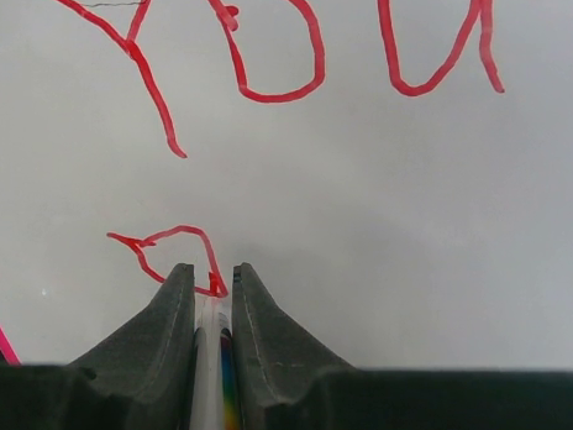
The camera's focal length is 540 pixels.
Depth-wise, pixel column 208, row 200 exceeds pixel column 563, row 78 by 31 millimetres.
The camera sees pixel column 204, row 153 at a depth of 162 millimetres.
Pixel column 361, row 143 is at a depth of 155 millimetres.
Pixel column 557, row 84 lies at roughly 142 millimetres from the camera.
From the lens, pixel column 282, row 15 is about 137 millimetres away.
The depth of pixel column 337, row 10 is 135 millimetres.
The distance separating pixel column 337, row 10 and pixel column 204, row 153 is roughly 56 millimetres.
